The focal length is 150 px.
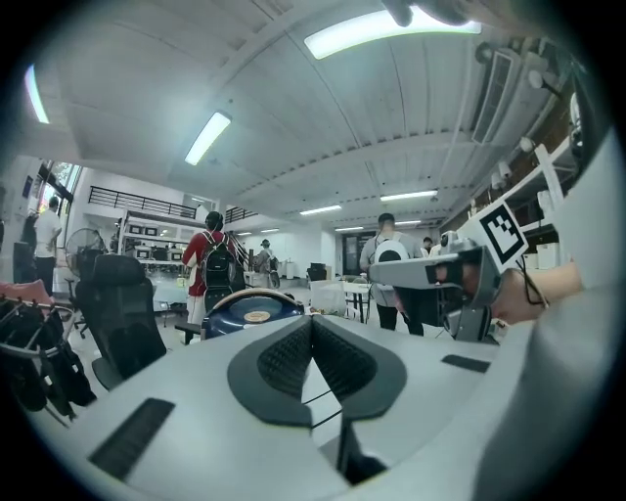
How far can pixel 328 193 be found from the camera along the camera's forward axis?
145.37 inches

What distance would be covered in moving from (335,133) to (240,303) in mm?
2278

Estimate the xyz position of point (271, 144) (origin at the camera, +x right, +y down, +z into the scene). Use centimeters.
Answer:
(-61.6, -154.8, 196.7)

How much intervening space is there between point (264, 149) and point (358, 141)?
4.785 feet

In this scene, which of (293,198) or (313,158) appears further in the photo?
(293,198)

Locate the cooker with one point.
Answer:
(250,312)

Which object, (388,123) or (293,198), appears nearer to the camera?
(388,123)

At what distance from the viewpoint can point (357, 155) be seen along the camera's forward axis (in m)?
2.07

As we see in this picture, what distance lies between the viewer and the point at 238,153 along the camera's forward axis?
82.01 inches

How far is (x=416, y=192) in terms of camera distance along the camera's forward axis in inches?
102.72

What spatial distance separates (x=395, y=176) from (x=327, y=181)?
148.6 centimetres

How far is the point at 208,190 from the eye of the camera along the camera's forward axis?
3.10 meters

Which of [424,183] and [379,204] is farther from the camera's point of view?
[379,204]

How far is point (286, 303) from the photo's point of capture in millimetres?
387

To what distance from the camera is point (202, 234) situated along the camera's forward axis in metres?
1.32

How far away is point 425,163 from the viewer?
6.974 ft

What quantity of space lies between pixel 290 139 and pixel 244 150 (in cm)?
80.7

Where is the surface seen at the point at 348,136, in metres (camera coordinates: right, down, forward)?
(0.529, -1.552, 1.795)
